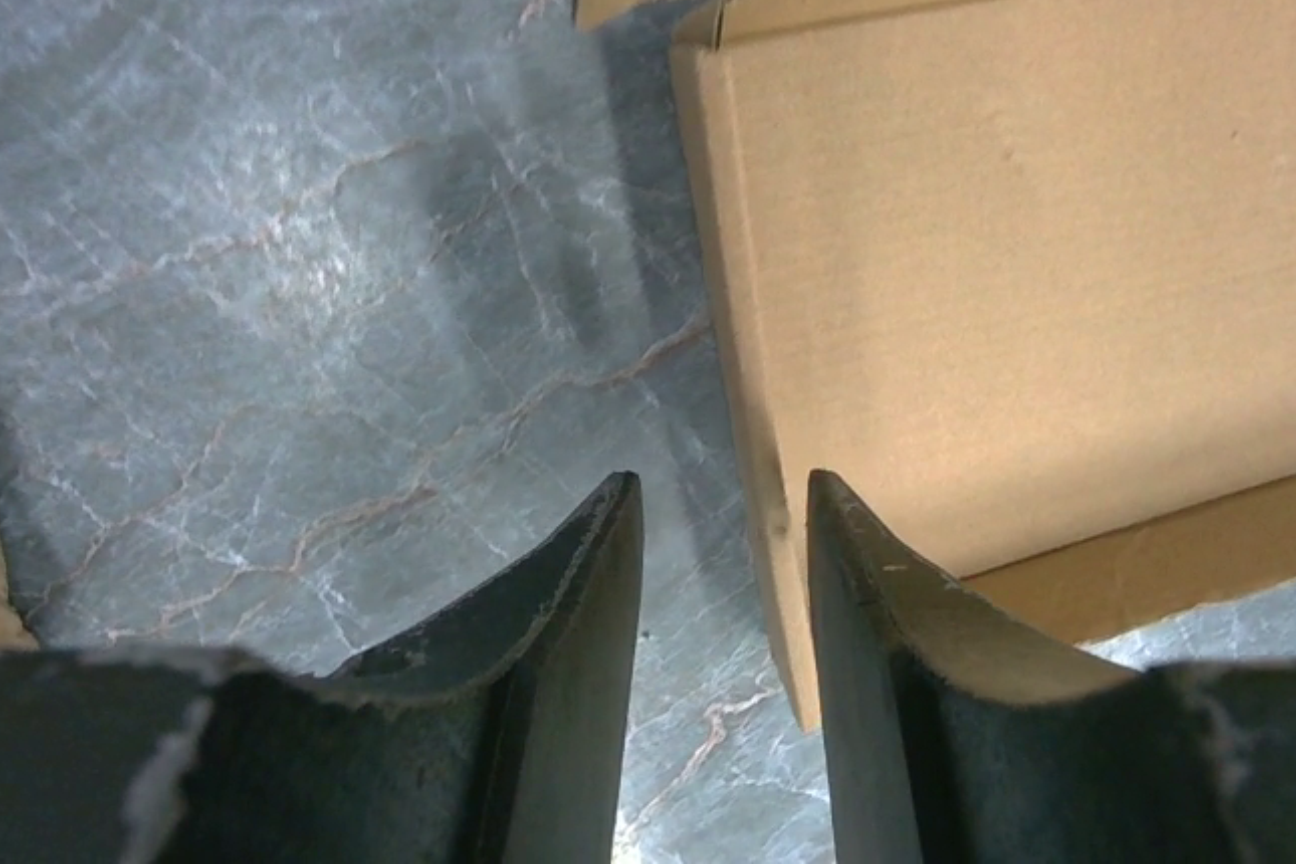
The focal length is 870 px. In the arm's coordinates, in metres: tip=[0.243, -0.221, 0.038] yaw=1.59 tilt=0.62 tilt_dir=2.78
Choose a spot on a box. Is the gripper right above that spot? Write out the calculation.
Box: pixel (1130, 149)
Going straight down, the gripper lands at: (685, 432)
Offset right in the image ≈ 0.096 m
Offset up in the image ≈ 0.054 m
Image right, in the arm's axes = (cos(yaw), sin(yaw)) = (cos(1.59), sin(1.59)) = (-0.019, 1.000)
Image up, in the arm's axes = (-sin(yaw), cos(yaw)) = (-1.000, -0.019)
Move = offset right × image right + offset up × image up = 0.096 × (-0.019, 1.000) + 0.054 × (-1.000, -0.019) = (-0.056, 0.095) m
Target = tip + move = (0.243, -0.221) + (-0.056, 0.095) = (0.187, -0.126) m
Length of the move = √((-0.056)² + 0.095²) = 0.110 m
Lined up (within 0.02 m)? 0.110 ≥ 0.02, so no
